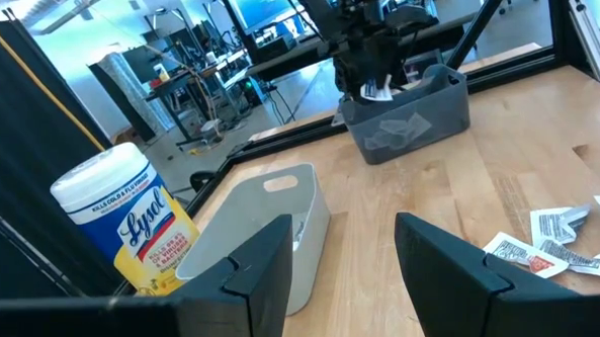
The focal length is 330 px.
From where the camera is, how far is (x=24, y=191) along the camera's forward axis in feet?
6.530

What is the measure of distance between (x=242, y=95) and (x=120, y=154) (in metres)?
4.837

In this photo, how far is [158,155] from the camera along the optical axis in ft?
15.797

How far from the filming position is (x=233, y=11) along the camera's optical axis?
108.5 cm

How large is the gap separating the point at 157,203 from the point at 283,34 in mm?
935

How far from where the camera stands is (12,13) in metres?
2.140

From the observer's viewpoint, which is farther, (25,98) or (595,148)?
(25,98)

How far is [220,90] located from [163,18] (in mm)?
1245

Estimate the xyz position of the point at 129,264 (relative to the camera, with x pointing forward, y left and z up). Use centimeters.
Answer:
(41.1, 21.2, -11.9)

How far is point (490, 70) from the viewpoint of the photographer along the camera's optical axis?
2.105ft

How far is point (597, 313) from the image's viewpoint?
38mm

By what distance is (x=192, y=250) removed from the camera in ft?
1.303

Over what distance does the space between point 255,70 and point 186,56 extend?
3.855m

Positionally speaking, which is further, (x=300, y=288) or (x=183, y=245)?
(x=183, y=245)

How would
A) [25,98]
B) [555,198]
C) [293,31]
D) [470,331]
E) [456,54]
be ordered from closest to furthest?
[470,331] → [555,198] → [456,54] → [293,31] → [25,98]

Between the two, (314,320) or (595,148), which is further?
(595,148)

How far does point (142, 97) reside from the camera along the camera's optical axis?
458.4 cm

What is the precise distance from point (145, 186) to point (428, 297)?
392 mm

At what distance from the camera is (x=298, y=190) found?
486mm

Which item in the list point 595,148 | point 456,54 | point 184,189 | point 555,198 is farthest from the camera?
point 184,189

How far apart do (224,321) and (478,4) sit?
46.24 inches

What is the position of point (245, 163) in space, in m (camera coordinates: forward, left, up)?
(0.826, 0.136, 0.013)

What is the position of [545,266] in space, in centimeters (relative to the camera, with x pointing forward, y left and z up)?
(26.7, -20.8, -8.3)
